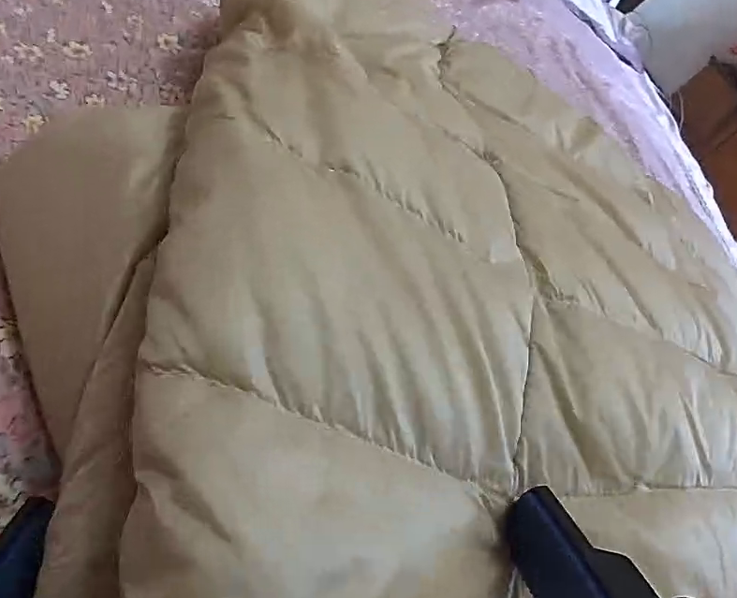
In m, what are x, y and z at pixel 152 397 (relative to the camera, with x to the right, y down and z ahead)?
(-0.033, 0.015, 0.082)

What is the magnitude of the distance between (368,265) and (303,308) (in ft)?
0.06

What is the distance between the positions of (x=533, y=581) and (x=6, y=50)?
199 millimetres

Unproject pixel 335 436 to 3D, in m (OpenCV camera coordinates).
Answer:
(-0.005, 0.023, 0.094)

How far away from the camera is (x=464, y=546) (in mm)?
103

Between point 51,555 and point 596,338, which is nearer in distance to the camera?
point 51,555

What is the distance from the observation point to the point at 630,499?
0.13 meters

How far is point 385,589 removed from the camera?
3.45 inches

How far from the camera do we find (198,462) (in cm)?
7.8

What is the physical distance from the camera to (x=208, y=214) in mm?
99

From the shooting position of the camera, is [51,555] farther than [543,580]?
No

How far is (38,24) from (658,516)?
243mm

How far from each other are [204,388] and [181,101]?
4.94 inches

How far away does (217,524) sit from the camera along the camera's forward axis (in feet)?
0.24

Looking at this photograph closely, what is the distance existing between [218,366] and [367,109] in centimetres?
8.3

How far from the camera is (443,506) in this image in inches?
4.05

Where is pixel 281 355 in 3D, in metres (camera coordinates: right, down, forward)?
(-0.014, 0.009, 0.093)

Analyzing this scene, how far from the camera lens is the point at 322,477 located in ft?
0.29

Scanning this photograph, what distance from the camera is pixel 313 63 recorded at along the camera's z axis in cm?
14.1

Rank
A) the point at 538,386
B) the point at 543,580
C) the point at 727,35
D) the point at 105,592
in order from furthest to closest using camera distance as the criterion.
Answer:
the point at 727,35 → the point at 538,386 → the point at 543,580 → the point at 105,592

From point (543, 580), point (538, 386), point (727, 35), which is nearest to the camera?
point (543, 580)

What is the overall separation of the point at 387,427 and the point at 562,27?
0.98m
